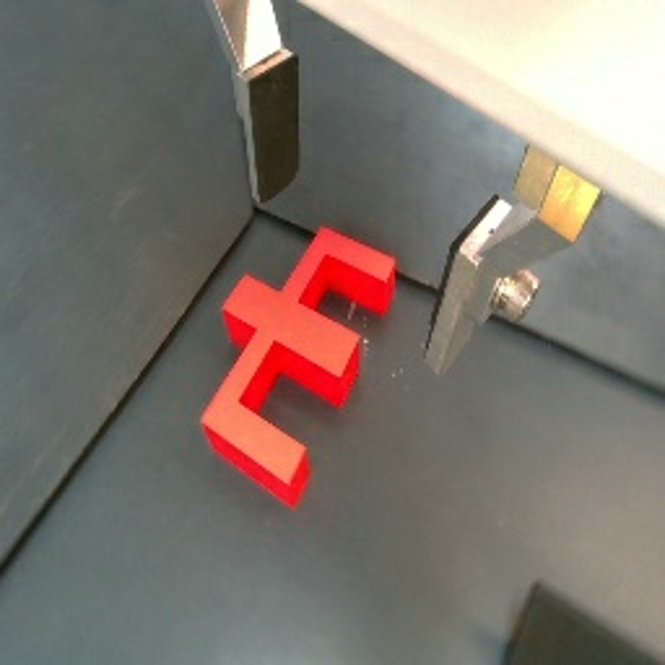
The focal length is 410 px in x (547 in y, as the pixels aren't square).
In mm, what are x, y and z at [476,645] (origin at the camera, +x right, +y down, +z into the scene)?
(82, 126, 217)

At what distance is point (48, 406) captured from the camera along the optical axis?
263 mm

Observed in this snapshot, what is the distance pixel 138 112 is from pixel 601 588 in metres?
0.40

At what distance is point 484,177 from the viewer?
311mm

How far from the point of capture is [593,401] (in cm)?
28.4

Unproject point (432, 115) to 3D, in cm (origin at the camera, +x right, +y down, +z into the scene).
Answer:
(8.6, -13.2, 32.3)

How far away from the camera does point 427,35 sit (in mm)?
69

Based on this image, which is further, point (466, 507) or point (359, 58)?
point (359, 58)

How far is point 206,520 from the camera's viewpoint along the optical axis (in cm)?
25.6

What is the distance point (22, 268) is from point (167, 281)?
0.10m

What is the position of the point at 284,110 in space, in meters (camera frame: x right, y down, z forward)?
(-0.016, -0.067, 0.161)

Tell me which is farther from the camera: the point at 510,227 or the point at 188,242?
the point at 188,242

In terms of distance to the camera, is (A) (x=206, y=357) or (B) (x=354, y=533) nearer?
(B) (x=354, y=533)

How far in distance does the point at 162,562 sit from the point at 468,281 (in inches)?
8.77

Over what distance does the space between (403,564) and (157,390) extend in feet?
0.65

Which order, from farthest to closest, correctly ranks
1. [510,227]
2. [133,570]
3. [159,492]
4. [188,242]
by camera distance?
[188,242], [159,492], [133,570], [510,227]

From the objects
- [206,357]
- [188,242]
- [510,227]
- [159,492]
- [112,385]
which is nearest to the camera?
[510,227]

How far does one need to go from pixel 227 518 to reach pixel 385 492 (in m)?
0.10

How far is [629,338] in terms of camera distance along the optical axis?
282mm

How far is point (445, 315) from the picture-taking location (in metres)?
0.13

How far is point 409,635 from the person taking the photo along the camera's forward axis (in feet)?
0.73

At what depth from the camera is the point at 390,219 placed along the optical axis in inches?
13.38

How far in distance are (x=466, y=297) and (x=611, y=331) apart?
0.23m
